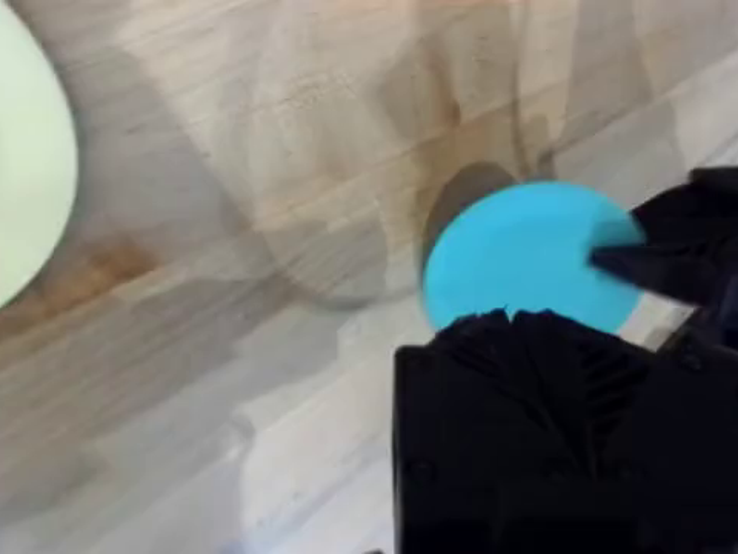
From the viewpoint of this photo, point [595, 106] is 36 centimetres away.
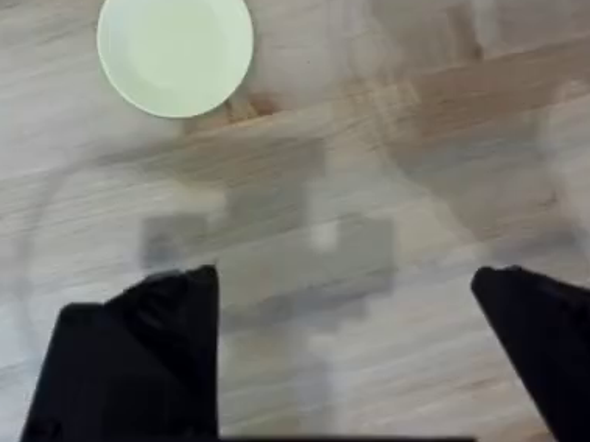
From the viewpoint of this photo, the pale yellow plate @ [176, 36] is 42 centimetres away.
